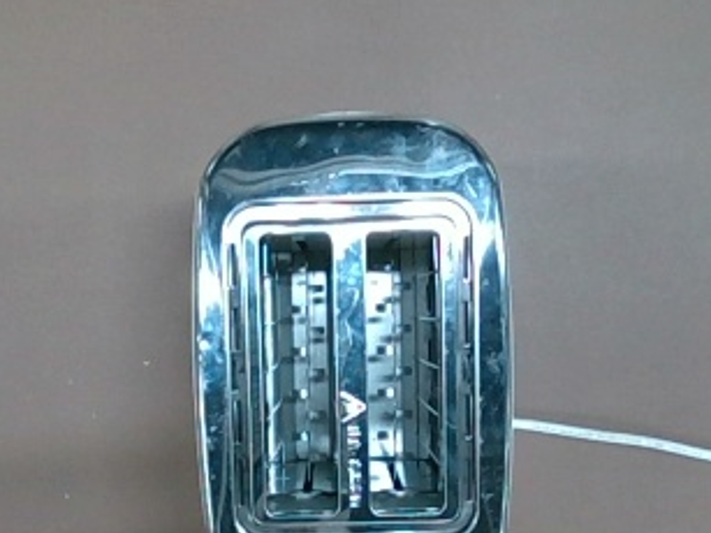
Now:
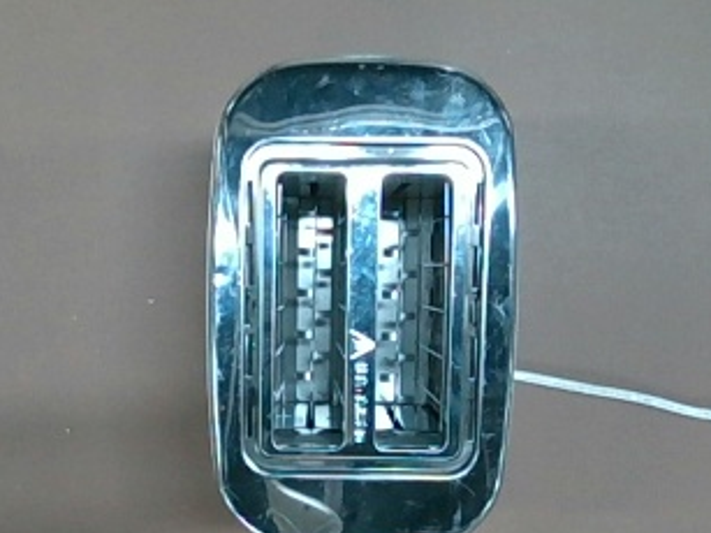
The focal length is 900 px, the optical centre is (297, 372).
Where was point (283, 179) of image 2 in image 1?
[266, 240]
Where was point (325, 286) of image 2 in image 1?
[320, 342]
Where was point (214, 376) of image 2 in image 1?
[203, 444]
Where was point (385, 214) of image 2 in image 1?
[375, 269]
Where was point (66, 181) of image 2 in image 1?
[57, 246]
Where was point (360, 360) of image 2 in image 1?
[351, 423]
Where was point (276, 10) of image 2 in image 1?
[261, 66]
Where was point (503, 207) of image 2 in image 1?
[492, 260]
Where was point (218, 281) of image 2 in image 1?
[204, 347]
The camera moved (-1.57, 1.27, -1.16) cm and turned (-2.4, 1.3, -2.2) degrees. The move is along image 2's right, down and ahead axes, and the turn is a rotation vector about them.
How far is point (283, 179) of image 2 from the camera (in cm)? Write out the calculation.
In image 1: (266, 240)
Lens distortion: small
Corrected for the turn = (266, 240) rotated by (2.4, -1.3, 2.2) degrees = (251, 200)
Disparity in x = 251 - 283 = -32 px
Pixels from centre = 251 - 297 = -46 px
Depth = (focal length * move right - pixels from centre * move ahead) / disparity = (900 * (-1.57) - (-46) * (-1.16)) / (-32) = (-1413 - 53.36) / (-32) = -1466.36 / (-32) = 45.8 cm
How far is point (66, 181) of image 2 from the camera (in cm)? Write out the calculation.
In image 1: (57, 246)
Lens distortion: small
Corrected for the turn = (57, 246) rotated by (2.4, -1.3, 2.2) degrees = (39, 197)
Disparity in x = 39 - 66 = -27 px
Pixels from centre = 39 - 297 = -258 px
Depth = (focal length * move right - pixels from centre * move ahead) / disparity = (900 * (-1.57) - (-258) * (-1.16)) / (-27) = (-1413 - 299.28) / (-27) = -1712.28 / (-27) = 63.4 cm
